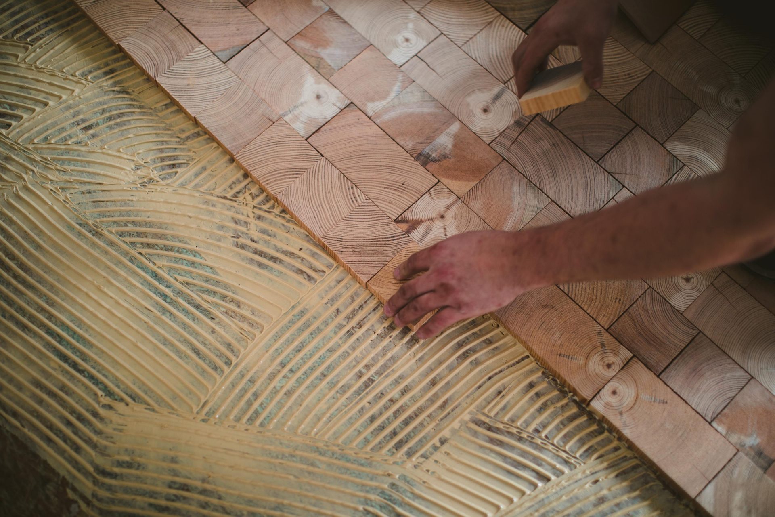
The wooden paving block near <662, 426> has a depth from the camera of 69.2 centimeters.
End to end, the wooden paving block near <662, 426> spans about 14.5 centimeters.
The span of the wooden paving block near <662, 426> from edge to edge is 6.8 centimeters.
